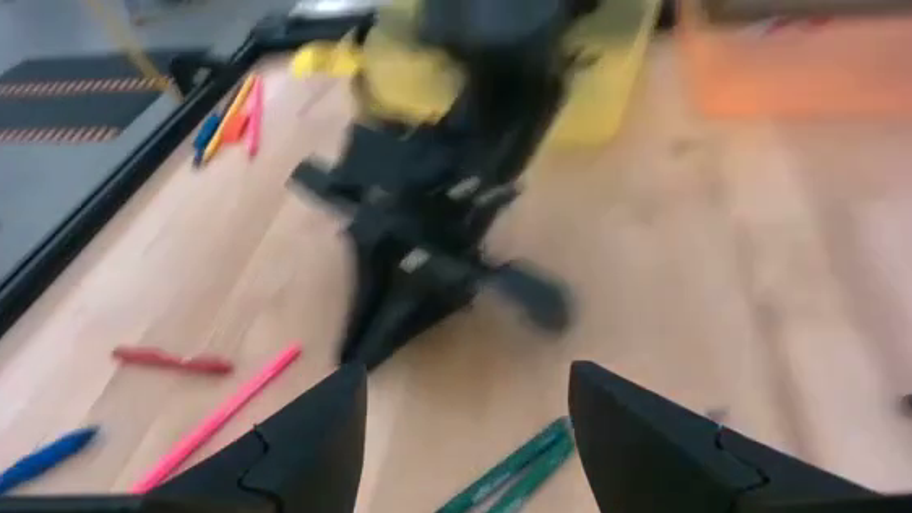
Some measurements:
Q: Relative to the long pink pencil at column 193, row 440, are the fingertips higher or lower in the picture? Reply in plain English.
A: In the picture, the fingertips appear higher than the long pink pencil at column 193, row 440.
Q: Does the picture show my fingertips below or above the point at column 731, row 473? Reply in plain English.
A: The fingertips appear above the point at column 731, row 473 in the picture.
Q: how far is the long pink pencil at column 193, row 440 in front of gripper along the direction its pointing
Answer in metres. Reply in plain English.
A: Looking down the gripper's axis, the fingertips are behind the long pink pencil at column 193, row 440 by 0.143 metres.
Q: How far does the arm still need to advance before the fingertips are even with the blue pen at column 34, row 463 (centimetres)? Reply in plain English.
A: The axial distance from the jaws to the blue pen at column 34, row 463 is 13.9 centimetres.
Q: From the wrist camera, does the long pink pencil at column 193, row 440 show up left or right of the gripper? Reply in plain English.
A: Compared with the jaws, the long pink pencil at column 193, row 440 is off to the left.
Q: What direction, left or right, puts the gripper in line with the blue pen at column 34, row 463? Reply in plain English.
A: In the photo, the blue pen at column 34, row 463 is found to the left of the gripper.
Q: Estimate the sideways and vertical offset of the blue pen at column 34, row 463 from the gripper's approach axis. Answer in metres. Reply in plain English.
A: The sideways and vertical offset from the gripper's axis to the blue pen at column 34, row 463 is 0.223 metres left and 0.127 metres down.
